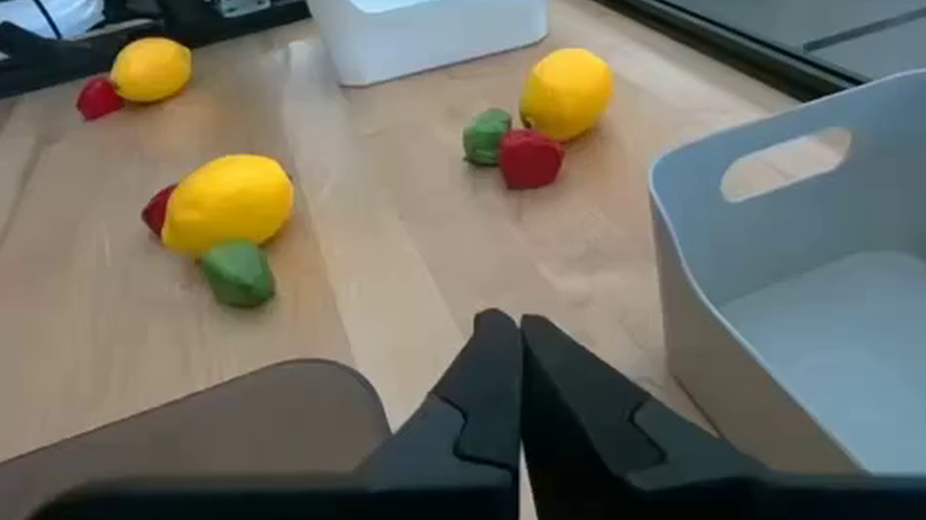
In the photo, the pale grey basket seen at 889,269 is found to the right of the gripper.
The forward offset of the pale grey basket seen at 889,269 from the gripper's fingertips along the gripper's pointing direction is 14.0cm.
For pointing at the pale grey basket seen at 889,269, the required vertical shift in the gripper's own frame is down.
